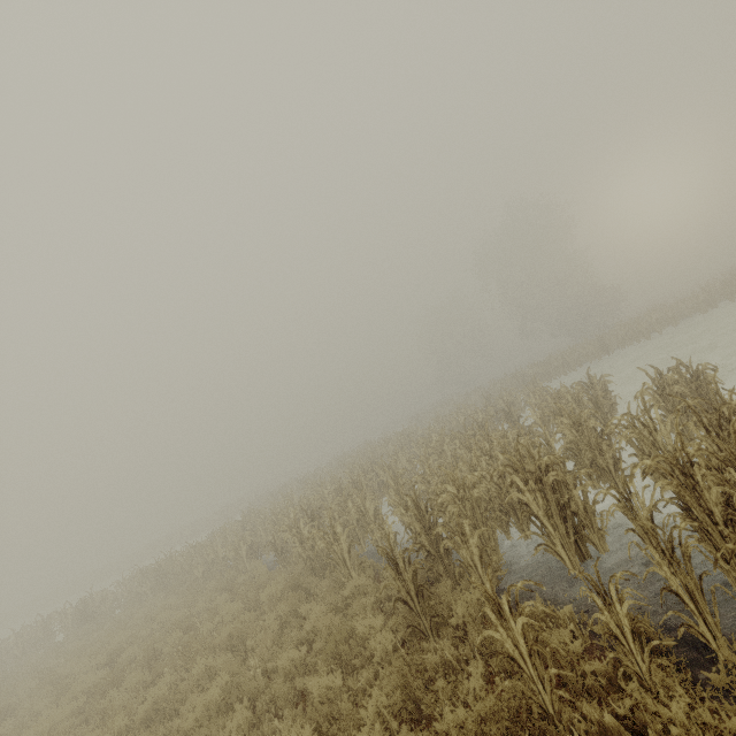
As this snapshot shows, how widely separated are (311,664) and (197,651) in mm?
3761

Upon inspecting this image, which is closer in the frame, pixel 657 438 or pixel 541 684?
pixel 541 684

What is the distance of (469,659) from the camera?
478 centimetres

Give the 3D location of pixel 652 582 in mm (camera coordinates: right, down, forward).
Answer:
(3795, 2859, 4906)

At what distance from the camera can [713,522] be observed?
13.2 ft

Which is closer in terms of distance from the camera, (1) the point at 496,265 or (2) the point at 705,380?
(2) the point at 705,380

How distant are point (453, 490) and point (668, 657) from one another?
12.6ft

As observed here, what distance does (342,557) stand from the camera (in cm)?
858

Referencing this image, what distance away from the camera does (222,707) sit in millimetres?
5969

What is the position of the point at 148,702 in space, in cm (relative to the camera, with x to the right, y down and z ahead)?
(-412, 628, 692)

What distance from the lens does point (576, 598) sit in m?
5.24

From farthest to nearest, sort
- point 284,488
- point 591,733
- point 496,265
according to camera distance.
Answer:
1. point 496,265
2. point 284,488
3. point 591,733

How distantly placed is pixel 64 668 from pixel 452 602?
14.3m

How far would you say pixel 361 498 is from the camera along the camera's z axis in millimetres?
10727

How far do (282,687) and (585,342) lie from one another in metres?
30.5

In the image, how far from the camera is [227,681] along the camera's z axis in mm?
6648

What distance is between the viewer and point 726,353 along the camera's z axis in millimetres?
14375

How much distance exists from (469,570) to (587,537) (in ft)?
6.65

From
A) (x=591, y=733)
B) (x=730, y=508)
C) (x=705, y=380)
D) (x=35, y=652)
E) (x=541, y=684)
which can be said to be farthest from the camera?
(x=35, y=652)
